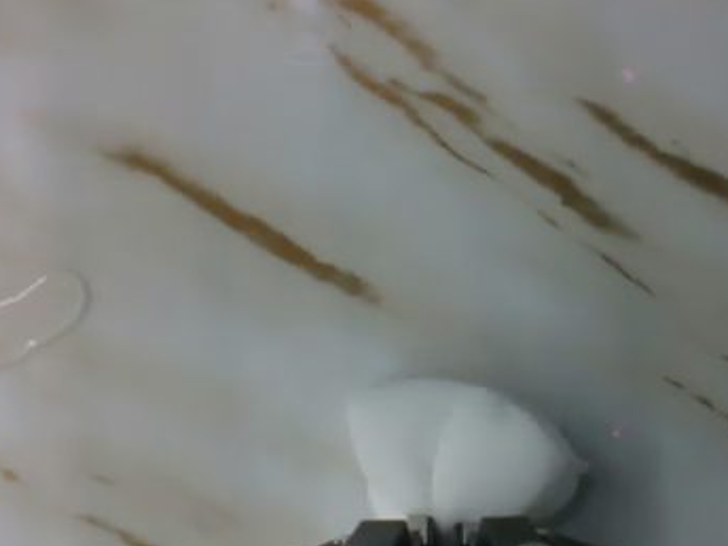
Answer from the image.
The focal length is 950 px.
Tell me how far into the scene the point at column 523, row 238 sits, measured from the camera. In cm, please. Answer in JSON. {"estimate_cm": 27.7}
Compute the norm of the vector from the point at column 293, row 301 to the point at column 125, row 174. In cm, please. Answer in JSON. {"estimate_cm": 6.3}
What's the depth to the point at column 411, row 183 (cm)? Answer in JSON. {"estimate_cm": 28.2}
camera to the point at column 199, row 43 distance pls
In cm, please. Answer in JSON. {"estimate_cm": 29.4}
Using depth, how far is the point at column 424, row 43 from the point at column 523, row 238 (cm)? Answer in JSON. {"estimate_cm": 6.6}
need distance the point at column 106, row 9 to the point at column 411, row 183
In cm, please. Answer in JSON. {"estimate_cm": 10.7}
